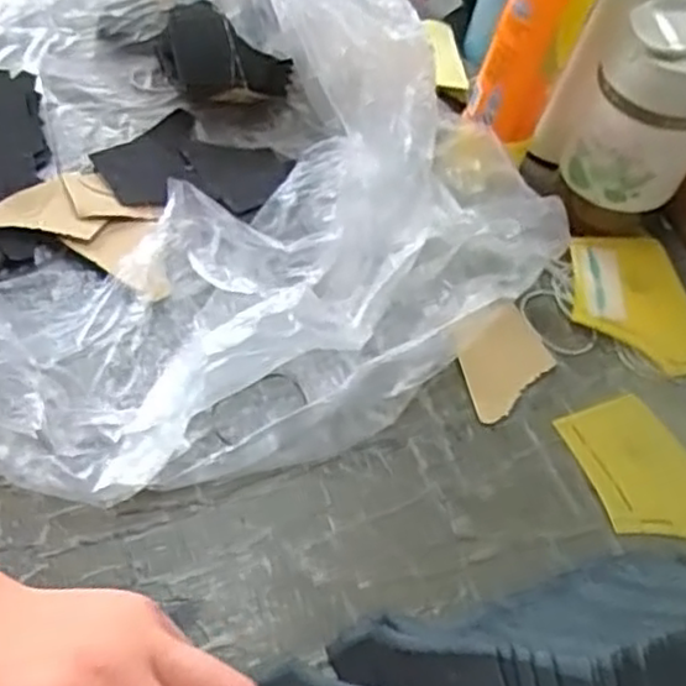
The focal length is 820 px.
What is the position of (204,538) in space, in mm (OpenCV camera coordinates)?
(-80, 110, 454)

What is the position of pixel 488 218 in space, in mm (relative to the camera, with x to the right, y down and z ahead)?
(81, -74, 509)

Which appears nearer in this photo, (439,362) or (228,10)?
(439,362)

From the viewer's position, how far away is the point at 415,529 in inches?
19.08

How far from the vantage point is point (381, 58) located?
47.1cm

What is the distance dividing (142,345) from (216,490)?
104 millimetres

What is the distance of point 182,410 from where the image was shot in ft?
1.441

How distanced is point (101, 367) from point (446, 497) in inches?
8.65

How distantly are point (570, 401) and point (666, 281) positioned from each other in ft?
0.430

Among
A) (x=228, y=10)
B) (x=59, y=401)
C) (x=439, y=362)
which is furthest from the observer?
(x=228, y=10)

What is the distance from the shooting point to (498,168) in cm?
57.0

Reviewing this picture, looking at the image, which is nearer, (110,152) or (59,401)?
(59,401)

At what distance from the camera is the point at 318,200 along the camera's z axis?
0.531m

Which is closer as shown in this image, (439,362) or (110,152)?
(439,362)

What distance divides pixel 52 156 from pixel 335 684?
41.5 centimetres

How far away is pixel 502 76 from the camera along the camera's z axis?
58.7 cm

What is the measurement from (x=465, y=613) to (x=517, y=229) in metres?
0.222

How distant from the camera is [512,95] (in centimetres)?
59.4

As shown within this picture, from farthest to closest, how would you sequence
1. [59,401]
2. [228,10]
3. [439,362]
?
[228,10] > [439,362] > [59,401]

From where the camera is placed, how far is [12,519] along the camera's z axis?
1.441ft

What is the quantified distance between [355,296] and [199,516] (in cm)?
16.6

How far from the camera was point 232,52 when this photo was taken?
61.2 centimetres

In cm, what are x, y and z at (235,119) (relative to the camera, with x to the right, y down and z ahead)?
(-9.1, -18.1, 65.8)
